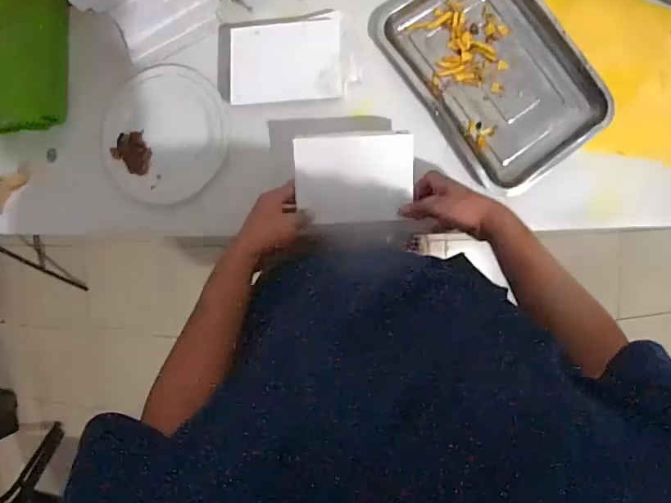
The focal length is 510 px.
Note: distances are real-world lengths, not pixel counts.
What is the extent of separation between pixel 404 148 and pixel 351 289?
221 mm

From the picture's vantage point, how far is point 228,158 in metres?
0.78

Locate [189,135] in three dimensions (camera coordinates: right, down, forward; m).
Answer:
(-0.235, -0.182, 0.768)

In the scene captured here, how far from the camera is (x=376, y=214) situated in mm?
688

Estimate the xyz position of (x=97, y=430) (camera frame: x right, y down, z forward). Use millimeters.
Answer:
(-240, 184, 445)

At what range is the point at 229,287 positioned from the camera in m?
0.55

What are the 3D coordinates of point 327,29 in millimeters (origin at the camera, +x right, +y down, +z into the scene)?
(-14, -317, 672)

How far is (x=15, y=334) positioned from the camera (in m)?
1.62

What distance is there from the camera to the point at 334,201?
2.252 feet

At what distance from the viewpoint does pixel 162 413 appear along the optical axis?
45.9 cm

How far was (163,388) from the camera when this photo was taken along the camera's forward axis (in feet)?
1.59

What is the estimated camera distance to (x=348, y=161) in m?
0.68

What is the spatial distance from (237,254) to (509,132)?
0.46 metres

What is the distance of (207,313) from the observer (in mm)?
537
